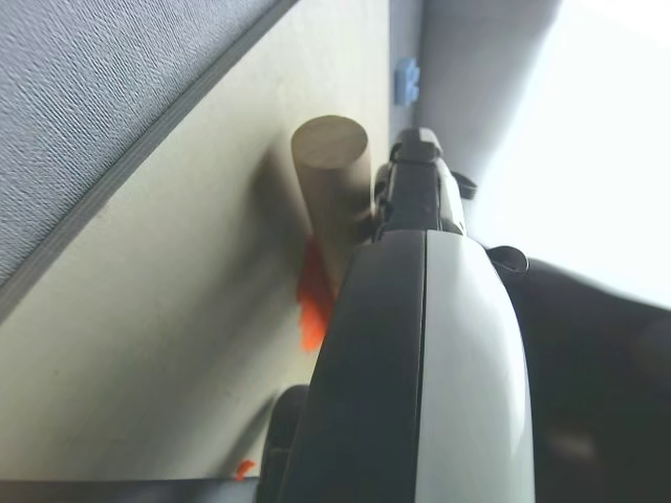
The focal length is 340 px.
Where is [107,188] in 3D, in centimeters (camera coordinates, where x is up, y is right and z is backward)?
(1.7, -5.4, -7.3)

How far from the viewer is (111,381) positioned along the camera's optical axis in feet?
0.285

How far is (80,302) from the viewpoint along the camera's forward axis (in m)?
0.074

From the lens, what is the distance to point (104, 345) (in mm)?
82

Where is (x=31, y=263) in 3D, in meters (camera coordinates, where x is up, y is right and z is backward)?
(0.001, -0.063, -0.065)

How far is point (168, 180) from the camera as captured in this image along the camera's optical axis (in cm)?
8.5

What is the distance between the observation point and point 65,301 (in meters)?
0.071

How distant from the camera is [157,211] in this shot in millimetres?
85

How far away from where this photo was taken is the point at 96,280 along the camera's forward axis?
2.98 inches

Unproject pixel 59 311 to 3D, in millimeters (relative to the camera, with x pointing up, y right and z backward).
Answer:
(-9, -62, -70)

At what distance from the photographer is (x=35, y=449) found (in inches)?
2.89

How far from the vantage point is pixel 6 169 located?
5.7cm
